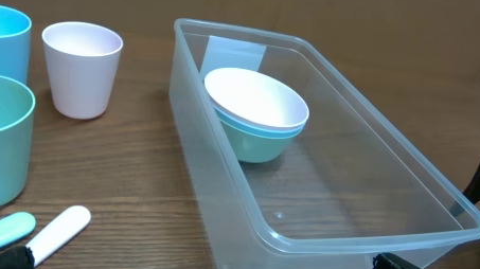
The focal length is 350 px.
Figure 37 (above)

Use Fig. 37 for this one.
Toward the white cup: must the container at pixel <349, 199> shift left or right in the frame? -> left
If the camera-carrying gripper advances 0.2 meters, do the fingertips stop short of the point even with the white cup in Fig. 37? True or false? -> true
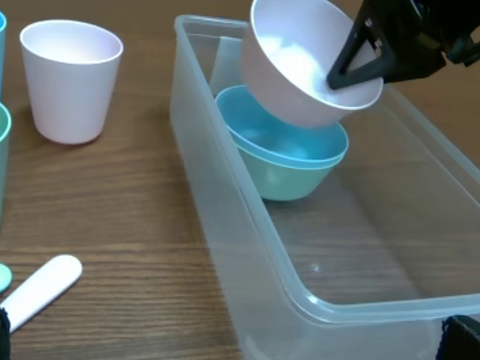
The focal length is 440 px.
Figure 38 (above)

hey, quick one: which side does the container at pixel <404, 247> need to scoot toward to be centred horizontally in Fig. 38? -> left
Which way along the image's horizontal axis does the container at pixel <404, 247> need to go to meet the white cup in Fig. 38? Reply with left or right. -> left
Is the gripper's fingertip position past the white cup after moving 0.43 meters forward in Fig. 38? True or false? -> true
